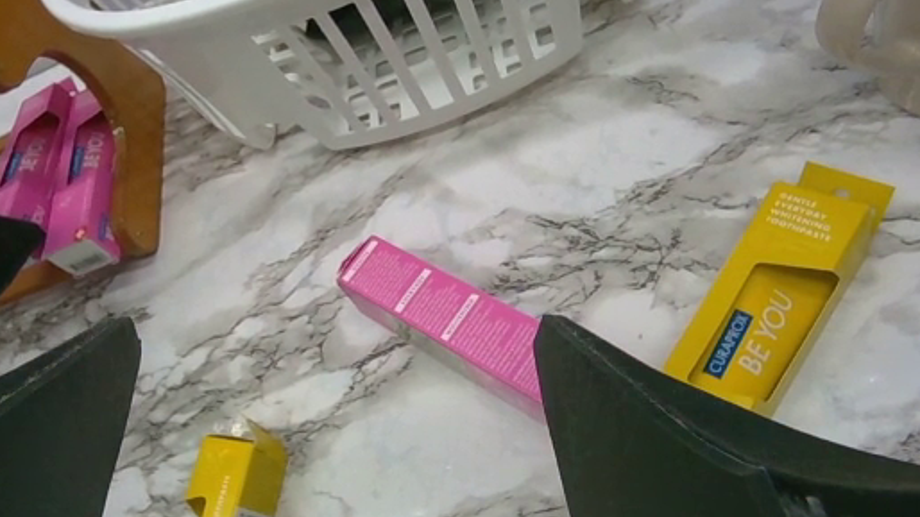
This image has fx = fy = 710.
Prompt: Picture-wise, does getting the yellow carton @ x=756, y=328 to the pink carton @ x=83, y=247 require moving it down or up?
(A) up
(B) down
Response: (A) up

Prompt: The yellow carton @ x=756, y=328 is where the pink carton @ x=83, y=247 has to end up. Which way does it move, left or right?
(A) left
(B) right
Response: (B) right

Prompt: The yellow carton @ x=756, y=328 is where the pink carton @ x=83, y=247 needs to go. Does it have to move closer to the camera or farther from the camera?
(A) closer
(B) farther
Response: (A) closer

